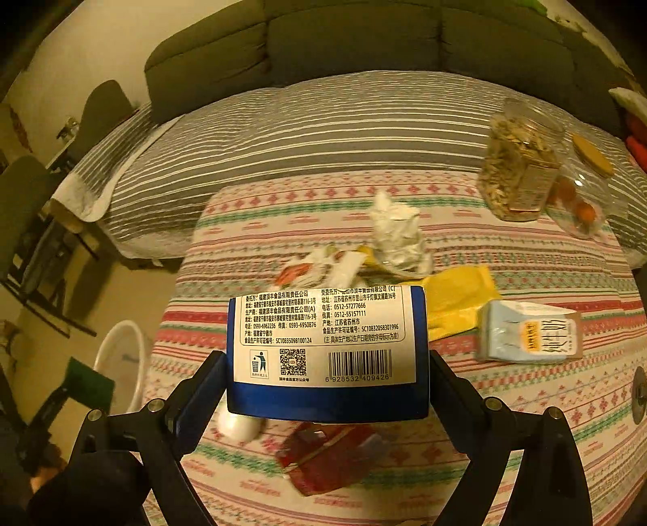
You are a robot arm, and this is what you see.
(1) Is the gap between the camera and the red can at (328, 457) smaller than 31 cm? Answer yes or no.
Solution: Yes
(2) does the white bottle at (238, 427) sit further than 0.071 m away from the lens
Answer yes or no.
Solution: Yes
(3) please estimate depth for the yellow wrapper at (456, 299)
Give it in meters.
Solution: 0.208 m
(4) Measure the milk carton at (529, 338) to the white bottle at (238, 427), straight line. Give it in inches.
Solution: 10.0 in
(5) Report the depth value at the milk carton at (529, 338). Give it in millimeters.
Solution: 155 mm
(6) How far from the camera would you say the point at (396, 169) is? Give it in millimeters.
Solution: 341 mm
